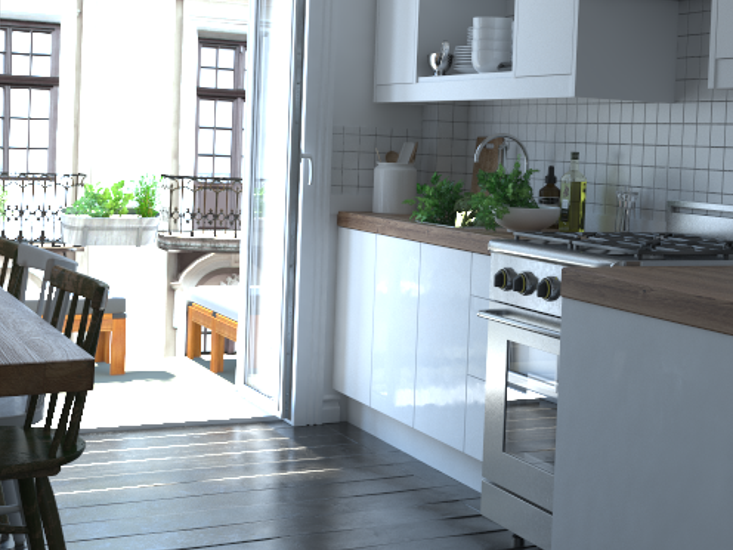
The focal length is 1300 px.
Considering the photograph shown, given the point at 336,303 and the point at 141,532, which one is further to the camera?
the point at 336,303

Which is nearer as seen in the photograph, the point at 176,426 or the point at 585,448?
the point at 585,448

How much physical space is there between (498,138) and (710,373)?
2.65 metres

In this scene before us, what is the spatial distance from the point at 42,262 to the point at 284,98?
11457mm

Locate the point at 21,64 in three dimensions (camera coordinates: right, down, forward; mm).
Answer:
(-3336, -2063, 13065)

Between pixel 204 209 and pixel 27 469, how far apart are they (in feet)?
33.9

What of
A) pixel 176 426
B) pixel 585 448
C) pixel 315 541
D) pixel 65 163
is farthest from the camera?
pixel 65 163

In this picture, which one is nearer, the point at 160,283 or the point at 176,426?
the point at 176,426

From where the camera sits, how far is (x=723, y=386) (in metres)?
2.59

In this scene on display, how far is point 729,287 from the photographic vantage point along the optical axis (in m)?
2.78

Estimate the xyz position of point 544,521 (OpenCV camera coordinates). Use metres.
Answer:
(0.49, 0.68, 3.61)

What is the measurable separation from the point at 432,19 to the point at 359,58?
47 centimetres

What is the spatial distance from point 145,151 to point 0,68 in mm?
1563

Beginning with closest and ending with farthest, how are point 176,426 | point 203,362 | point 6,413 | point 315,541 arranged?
1. point 6,413
2. point 315,541
3. point 176,426
4. point 203,362

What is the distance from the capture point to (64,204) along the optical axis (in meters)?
13.2

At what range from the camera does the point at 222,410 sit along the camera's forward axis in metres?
5.60

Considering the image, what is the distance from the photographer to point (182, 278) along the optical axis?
13.7 metres

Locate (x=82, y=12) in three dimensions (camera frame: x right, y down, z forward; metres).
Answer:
(-2.78, -2.59, 13.09)

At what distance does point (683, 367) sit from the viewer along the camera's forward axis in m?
2.71

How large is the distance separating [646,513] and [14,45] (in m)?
11.3

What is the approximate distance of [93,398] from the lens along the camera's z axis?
18.5 feet

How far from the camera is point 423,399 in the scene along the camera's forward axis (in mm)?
4670

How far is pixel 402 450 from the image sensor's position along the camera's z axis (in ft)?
16.4
